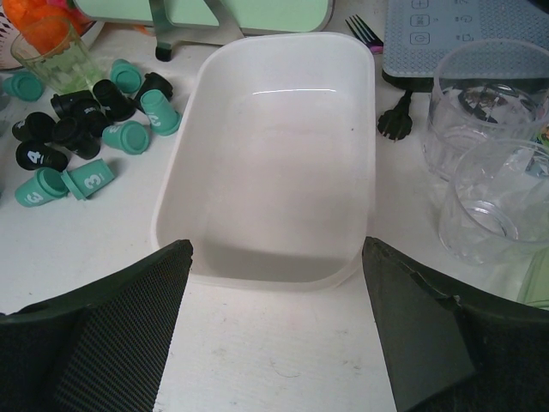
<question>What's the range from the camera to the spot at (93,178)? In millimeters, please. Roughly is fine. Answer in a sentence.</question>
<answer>That's 341 millimeters.</answer>
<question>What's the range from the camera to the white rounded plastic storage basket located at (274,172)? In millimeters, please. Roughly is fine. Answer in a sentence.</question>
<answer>That's 329 millimeters.</answer>
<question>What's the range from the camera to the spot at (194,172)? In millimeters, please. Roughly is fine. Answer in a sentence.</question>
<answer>That's 303 millimeters.</answer>
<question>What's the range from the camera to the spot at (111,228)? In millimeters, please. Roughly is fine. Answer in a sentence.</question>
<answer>That's 333 millimeters.</answer>
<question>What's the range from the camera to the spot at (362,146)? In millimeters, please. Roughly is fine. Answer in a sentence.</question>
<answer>That's 320 millimeters.</answer>
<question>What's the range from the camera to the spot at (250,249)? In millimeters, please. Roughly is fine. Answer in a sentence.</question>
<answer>That's 298 millimeters.</answer>
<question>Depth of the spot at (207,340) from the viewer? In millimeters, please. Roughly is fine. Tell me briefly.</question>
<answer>268 millimeters.</answer>
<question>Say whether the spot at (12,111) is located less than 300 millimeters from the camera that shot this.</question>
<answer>no</answer>
